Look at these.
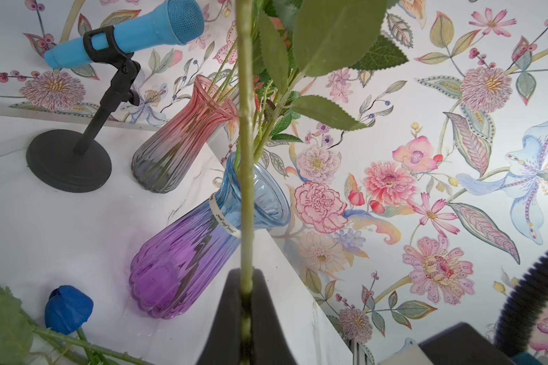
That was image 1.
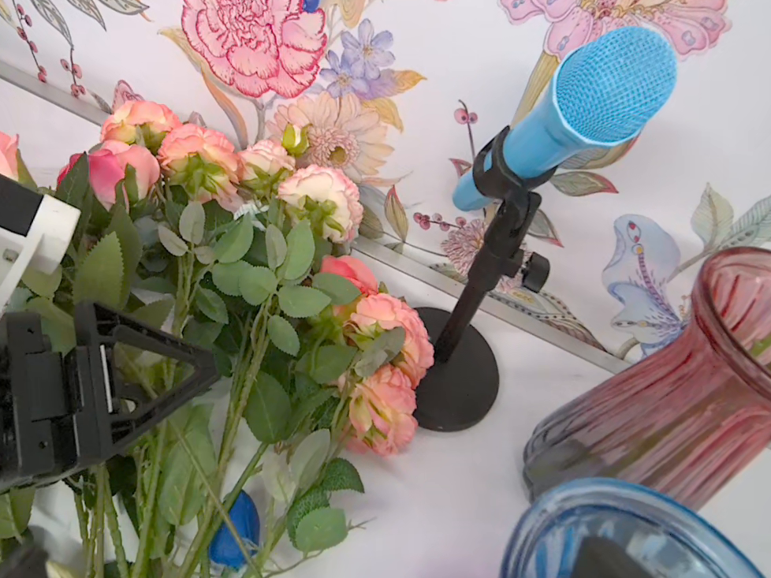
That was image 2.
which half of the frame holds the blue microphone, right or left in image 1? left
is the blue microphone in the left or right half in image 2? right
